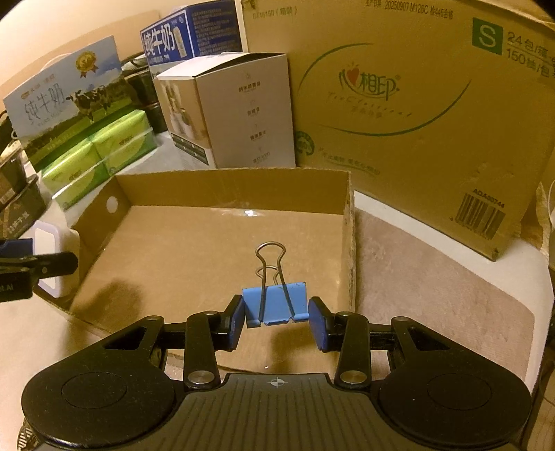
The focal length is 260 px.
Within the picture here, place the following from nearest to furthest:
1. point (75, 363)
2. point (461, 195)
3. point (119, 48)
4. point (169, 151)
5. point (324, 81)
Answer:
point (75, 363), point (461, 195), point (324, 81), point (169, 151), point (119, 48)

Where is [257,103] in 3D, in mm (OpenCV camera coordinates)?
(-25, -164, 281)

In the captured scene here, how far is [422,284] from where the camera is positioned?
9.31 inches

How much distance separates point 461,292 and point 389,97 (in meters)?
0.219

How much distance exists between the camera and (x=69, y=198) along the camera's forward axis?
399 millimetres

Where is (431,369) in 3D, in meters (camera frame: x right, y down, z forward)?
(0.041, 0.034, 0.054)

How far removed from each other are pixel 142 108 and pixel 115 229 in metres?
0.352

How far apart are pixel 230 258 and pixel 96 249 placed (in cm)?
20.4

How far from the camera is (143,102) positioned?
1.625 ft

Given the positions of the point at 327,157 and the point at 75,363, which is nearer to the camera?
the point at 75,363

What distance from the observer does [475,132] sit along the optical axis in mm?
176

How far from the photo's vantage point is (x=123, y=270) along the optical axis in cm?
28.7

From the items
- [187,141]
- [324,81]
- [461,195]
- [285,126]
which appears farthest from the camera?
[285,126]

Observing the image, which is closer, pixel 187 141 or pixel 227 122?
pixel 227 122

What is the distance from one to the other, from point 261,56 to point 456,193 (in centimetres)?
27.0

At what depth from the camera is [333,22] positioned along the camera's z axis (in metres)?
0.198

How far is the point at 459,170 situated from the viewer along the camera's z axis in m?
0.214

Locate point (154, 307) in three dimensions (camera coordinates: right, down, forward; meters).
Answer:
(-0.133, 0.072, 0.251)

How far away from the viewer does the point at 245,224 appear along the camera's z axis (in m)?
0.317

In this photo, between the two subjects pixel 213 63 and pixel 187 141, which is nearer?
pixel 213 63

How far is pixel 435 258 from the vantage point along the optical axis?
0.836 feet

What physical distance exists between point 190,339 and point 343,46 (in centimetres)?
29.2

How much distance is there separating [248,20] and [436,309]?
0.425m
